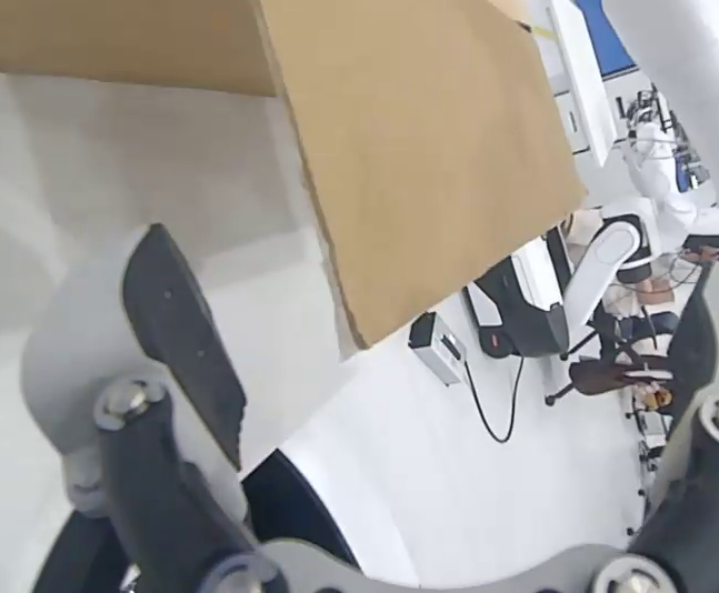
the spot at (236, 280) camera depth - 306mm
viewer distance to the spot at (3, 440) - 205mm
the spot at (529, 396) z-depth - 2582mm
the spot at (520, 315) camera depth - 1958mm
